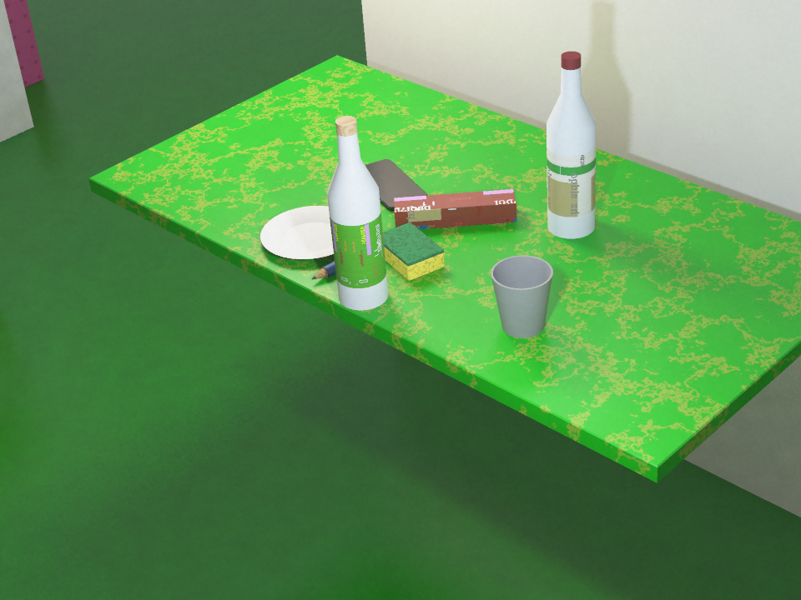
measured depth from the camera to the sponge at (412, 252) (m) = 2.24
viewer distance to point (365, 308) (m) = 2.18
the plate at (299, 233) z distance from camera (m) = 2.36
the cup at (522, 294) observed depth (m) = 2.03
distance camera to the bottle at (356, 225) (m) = 2.09
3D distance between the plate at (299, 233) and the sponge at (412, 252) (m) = 0.22
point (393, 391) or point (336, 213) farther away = point (393, 391)
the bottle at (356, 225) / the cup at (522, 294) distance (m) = 0.26
